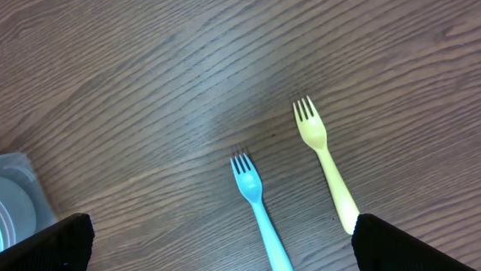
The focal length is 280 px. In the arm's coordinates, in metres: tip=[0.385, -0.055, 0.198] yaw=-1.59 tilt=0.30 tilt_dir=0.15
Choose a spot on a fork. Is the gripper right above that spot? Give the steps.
Fork: pixel (246, 175)
Where the gripper would land: (229, 136)
Offset right in the image ≈ 0.020 m
Offset up in the image ≈ -0.041 m
Image right, in the arm's axes = (cos(yaw), sin(yaw)) = (cos(-1.59), sin(-1.59)) = (-0.019, -1.000)
Image up, in the arm's axes = (-sin(yaw), cos(yaw)) = (1.000, -0.019)
Move = offset right × image right + offset up × image up = 0.020 × (-0.019, -1.000) + (-0.041) × (1.000, -0.019) = (-0.041, -0.019) m
Goal = tip + move = (0.385, -0.055) + (-0.041, -0.019) = (0.344, -0.074) m
Length of the move = √((-0.041)² + (-0.019)²) = 0.045 m
Lined up (within 0.02 m)? 0.045 ≥ 0.02, so no
